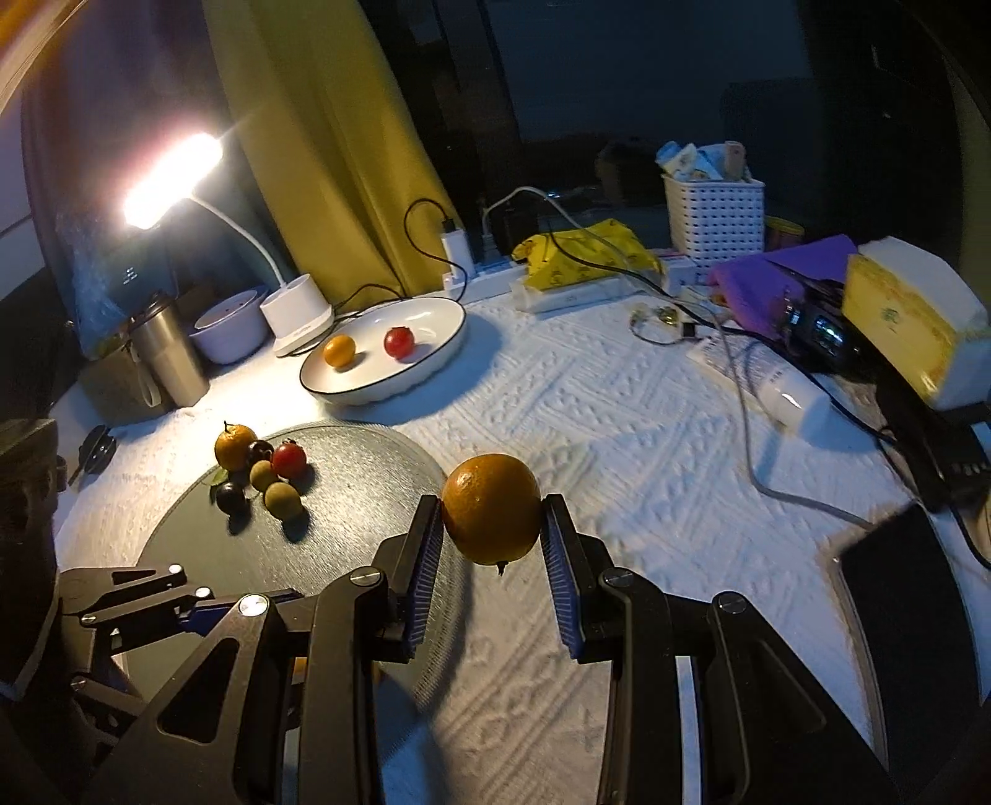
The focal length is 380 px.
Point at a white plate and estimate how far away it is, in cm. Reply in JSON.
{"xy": [435, 319], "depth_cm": 40.2}
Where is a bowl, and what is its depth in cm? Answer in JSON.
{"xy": [232, 328], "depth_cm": 45.8}
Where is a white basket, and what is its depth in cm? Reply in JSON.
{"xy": [717, 219], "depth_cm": 30.6}
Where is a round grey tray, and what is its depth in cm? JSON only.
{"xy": [370, 476], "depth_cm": 25.2}
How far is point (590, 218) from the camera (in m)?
0.520
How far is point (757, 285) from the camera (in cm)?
26.0
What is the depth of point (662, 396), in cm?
24.5
